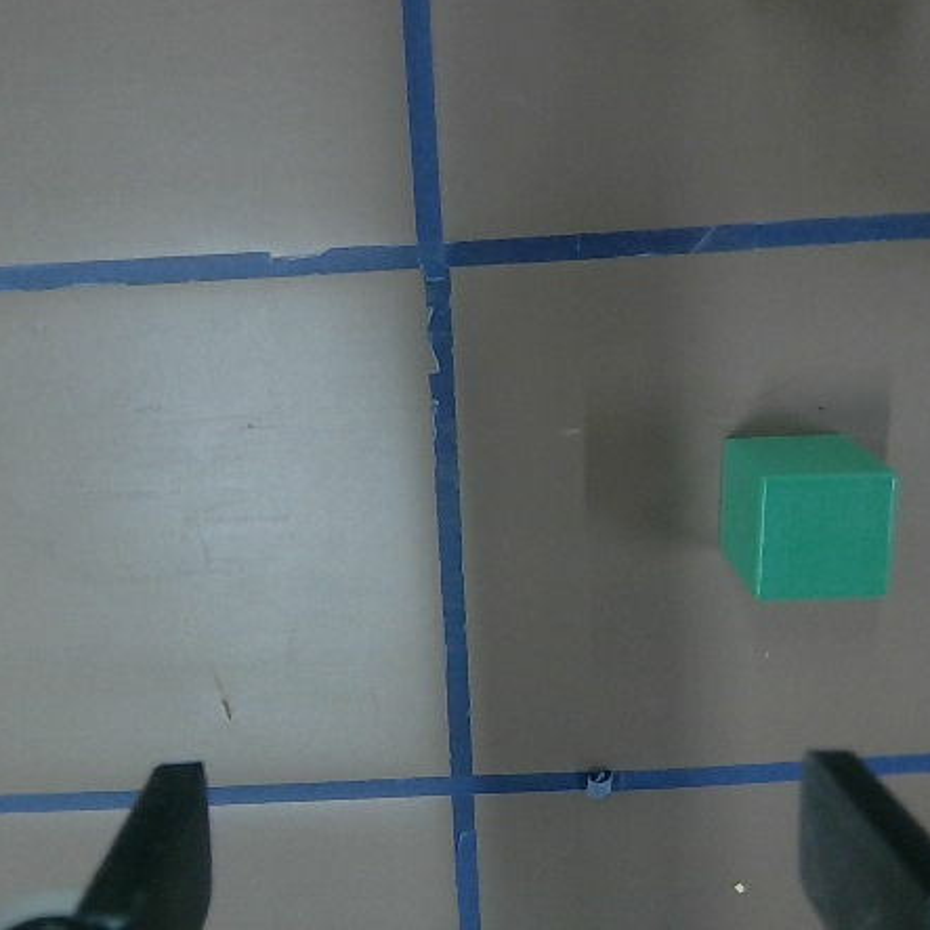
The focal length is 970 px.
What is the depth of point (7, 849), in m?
0.456
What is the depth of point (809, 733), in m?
0.433
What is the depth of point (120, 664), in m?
0.428
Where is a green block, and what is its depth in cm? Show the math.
Location: (809, 500)
Edge pixels: (721, 517), (895, 517)
Apparent size = 895 - 721 = 174 px
Real size ≈ 6.4 cm
Distance = focal length × real size / apparent size = 970 × 6.4 / 174 = 35.7 cm
